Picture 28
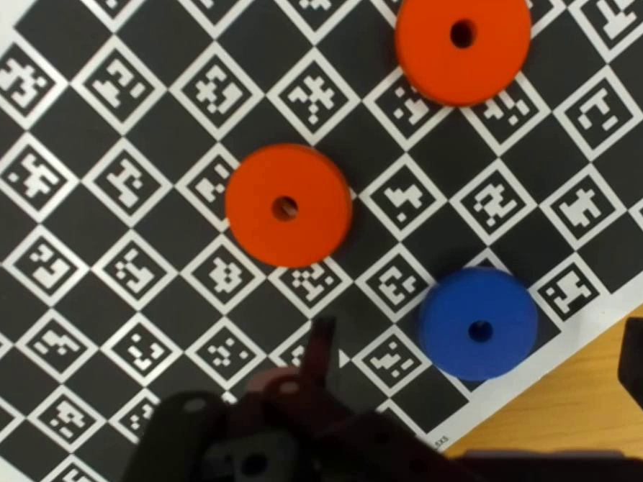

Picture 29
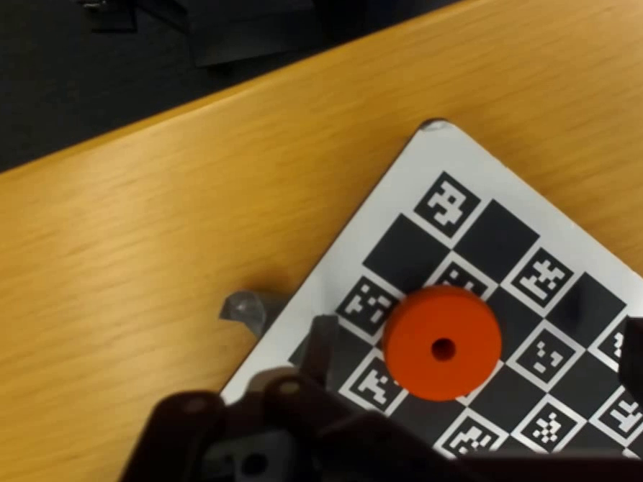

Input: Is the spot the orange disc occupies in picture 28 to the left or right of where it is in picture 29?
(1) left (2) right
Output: (1)
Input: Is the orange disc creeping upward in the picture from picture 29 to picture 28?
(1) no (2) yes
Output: (2)
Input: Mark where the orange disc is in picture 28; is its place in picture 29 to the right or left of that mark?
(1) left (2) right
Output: (2)
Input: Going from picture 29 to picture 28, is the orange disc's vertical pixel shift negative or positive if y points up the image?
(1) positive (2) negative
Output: (1)
